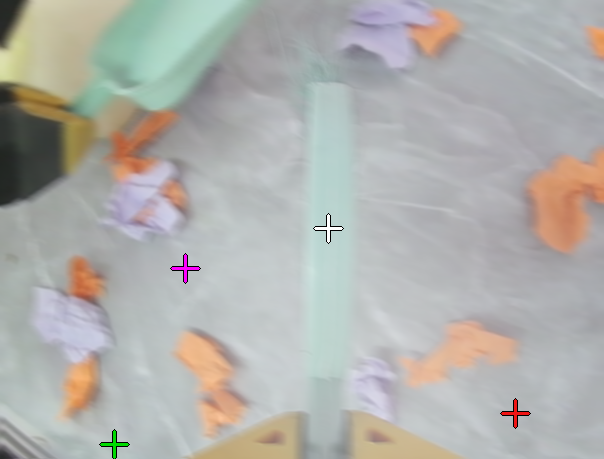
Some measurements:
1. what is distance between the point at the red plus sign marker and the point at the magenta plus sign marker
approx. 303 millimetres
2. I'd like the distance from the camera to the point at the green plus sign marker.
approx. 343 millimetres
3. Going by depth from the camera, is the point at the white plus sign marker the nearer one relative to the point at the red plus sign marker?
yes
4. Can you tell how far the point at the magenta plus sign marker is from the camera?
approx. 388 millimetres
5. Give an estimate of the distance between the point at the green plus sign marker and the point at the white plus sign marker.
approx. 382 millimetres
